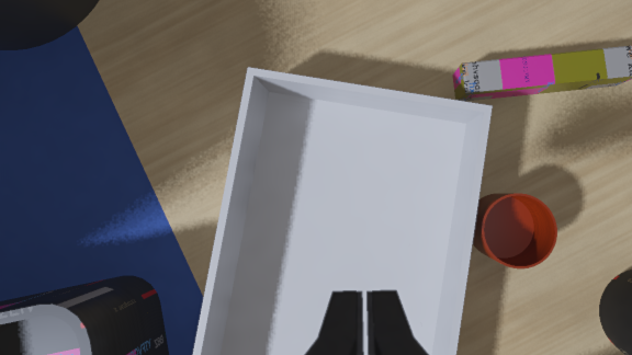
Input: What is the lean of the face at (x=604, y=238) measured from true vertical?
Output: 90 deg
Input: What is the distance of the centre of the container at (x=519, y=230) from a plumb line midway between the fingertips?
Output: 7.3 cm
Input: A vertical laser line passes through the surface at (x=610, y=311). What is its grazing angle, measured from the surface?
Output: 5 deg
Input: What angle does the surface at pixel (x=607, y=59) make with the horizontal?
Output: 0 deg
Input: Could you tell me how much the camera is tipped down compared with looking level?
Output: 84 deg
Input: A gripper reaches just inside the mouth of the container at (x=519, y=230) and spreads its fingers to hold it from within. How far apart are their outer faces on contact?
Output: 3.2 cm
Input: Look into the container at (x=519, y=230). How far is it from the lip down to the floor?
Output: 2.5 cm
